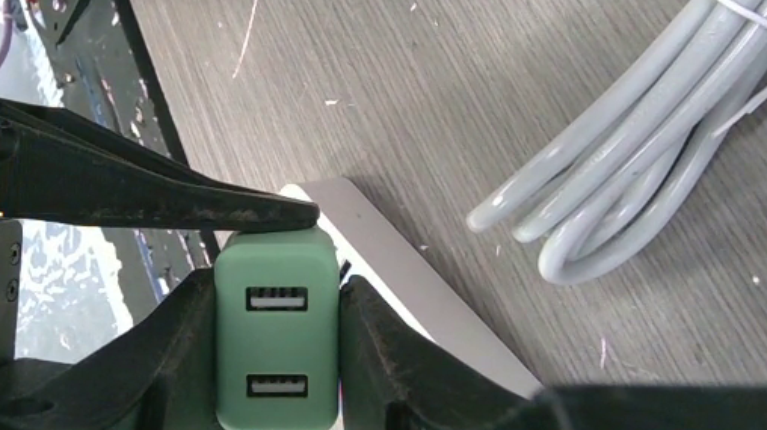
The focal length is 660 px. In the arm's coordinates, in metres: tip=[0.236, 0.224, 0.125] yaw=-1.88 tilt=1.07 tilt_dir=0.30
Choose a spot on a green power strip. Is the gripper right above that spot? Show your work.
Green power strip: at (277, 281)
Where the gripper would land: (520, 242)
Error right in the picture ≈ 0.014 m (measured parallel to the ground, though from here the point appears left of the landing spot)
Error up in the picture ≈ 0.005 m (measured parallel to the ground, though from here the point appears below the landing spot)
Picture right, in the arm's axes = (cos(yaw), sin(yaw)) = (cos(-1.88), sin(-1.88)) = (-0.304, -0.953)
Picture up, in the arm's axes = (-sin(yaw), cos(yaw)) = (0.953, -0.304)
Move = error right × picture right + error up × picture up = 0.014 × (-0.304, -0.953) + 0.005 × (0.953, -0.304) = (0.001, -0.015) m
Target = tip + move = (0.236, 0.224) + (0.001, -0.015) = (0.237, 0.209) m
Length of the move = √(0.001² + (-0.015)²) = 0.015 m
Lined up (within 0.02 m)? 0.015 < 0.02, so yes
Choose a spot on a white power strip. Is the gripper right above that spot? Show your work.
White power strip: at (384, 258)
Where the gripper would land: (520, 242)
Error right in the picture ≈ -0.046 m
Error up in the picture ≈ -0.010 m
Picture right, in the arm's axes = (cos(yaw), sin(yaw)) = (cos(-1.88), sin(-1.88)) = (-0.304, -0.953)
Picture up, in the arm's axes = (-sin(yaw), cos(yaw)) = (0.953, -0.304)
Move = error right × picture right + error up × picture up = -0.046 × (-0.304, -0.953) + (-0.010) × (0.953, -0.304) = (0.004, 0.047) m
Target = tip + move = (0.236, 0.224) + (0.004, 0.047) = (0.240, 0.271) m
Length of the move = √(0.004² + 0.047²) = 0.047 m
Lined up (within 0.02 m)? 0.047 ≥ 0.02, so no
